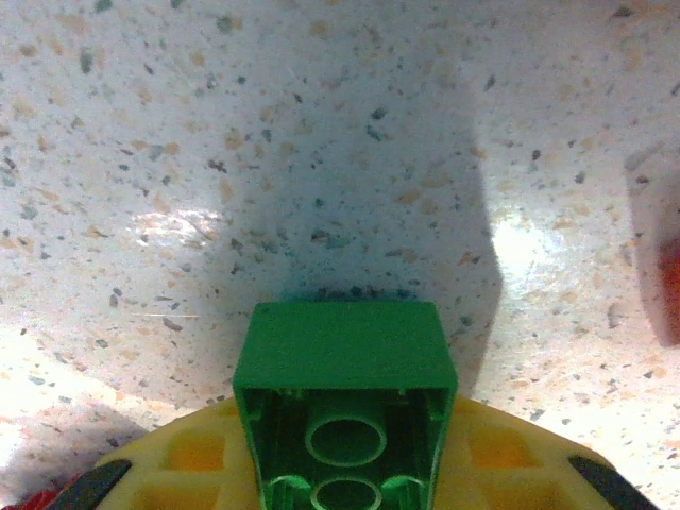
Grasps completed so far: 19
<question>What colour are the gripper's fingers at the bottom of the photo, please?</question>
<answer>Yellow</answer>
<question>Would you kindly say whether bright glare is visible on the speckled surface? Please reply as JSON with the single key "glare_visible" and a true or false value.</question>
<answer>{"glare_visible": true}</answer>
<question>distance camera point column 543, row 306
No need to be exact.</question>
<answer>8cm.</answer>
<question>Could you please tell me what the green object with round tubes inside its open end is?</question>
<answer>A toy building brick</answer>
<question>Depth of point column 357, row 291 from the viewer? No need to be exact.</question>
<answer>8cm.</answer>
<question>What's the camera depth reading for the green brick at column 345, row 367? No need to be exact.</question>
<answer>6cm.</answer>
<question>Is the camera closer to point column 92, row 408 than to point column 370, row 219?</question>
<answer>No.</answer>
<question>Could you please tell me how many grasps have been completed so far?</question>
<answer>So far, 19 grasps have been completed.</answer>
